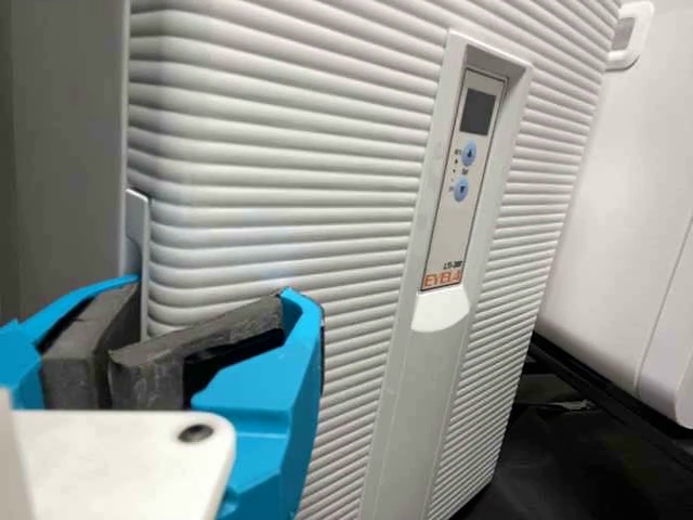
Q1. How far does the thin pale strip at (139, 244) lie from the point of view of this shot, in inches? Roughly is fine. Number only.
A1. 7

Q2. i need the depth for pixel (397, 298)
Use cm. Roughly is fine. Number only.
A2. 25

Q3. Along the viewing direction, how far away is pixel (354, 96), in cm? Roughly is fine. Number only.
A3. 19

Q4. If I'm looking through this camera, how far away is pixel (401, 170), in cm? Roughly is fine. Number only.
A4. 22

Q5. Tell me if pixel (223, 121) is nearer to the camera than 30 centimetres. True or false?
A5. True.

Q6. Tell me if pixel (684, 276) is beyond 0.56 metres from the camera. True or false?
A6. False.

